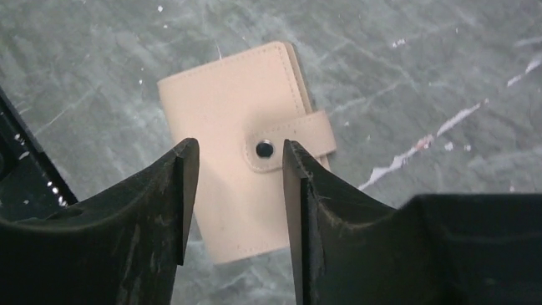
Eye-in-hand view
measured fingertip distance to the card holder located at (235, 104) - 2 inches.
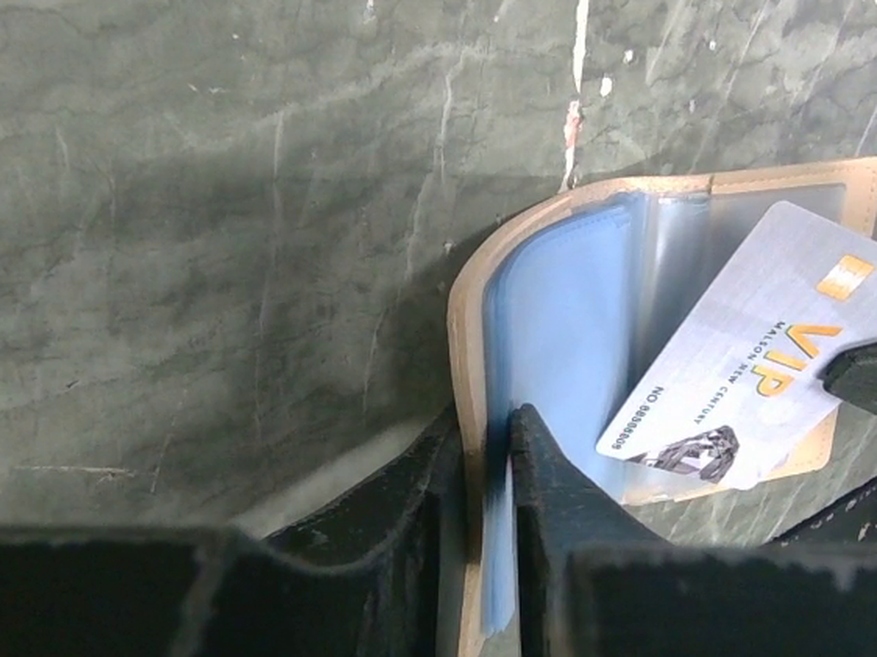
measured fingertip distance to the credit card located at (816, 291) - 3 inches.
